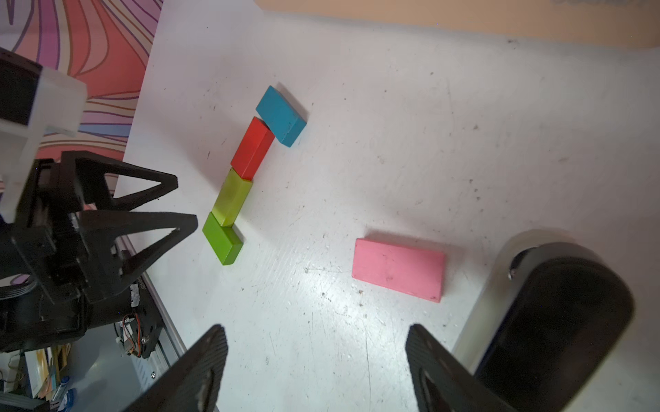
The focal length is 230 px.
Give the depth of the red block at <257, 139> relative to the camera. Approximately 0.252 meters
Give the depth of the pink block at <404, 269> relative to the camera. Approximately 0.157 meters
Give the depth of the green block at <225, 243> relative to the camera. Approximately 0.268 meters
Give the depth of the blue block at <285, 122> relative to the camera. Approximately 0.229 meters
